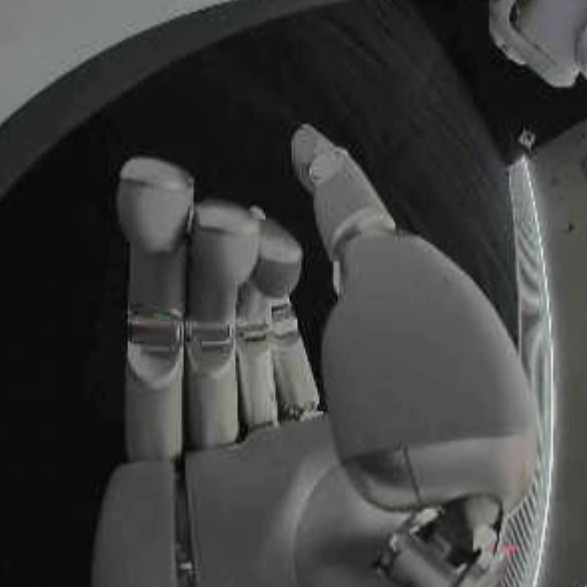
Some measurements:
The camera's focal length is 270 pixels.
Input: Which has the larger depth value, the spot at pixel (146,16) or the spot at pixel (350,48)?
Output: The spot at pixel (350,48).
Input: Distance from camera to the spot at pixel (340,120): does it exceed 20in?
Output: Yes.
Input: Give me the depth of the spot at pixel (334,62). [inches]
Output: About 40.3in.
Input: Of the spot at pixel (408,112) and the spot at pixel (118,14), which one is farther from the camera?
Output: The spot at pixel (408,112).
Input: How far does the camera sit from the spot at pixel (306,70)? [inches]
Output: About 37.0in.
Input: What is the true 3D distance from the spot at pixel (118,14) to the spot at pixel (334,62)? [inches]
Output: About 46.5in.
